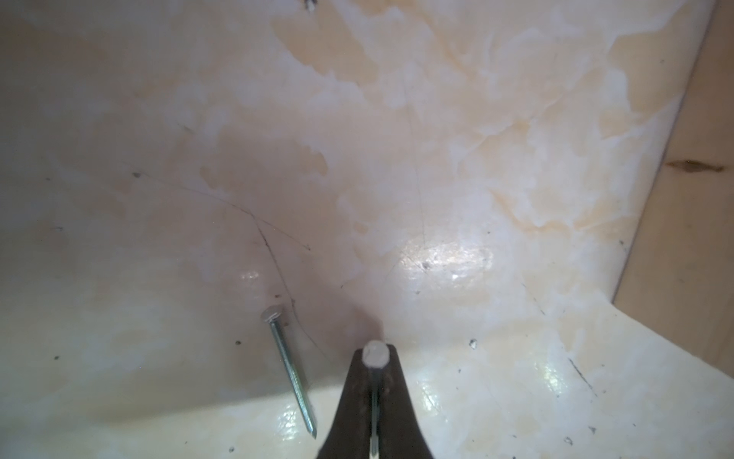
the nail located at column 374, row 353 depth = 8.6 centimetres
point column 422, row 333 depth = 10.1 centimetres
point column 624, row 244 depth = 10.5 centimetres
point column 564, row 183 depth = 9.3 centimetres
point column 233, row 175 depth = 7.6 centimetres
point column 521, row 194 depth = 9.2 centimetres
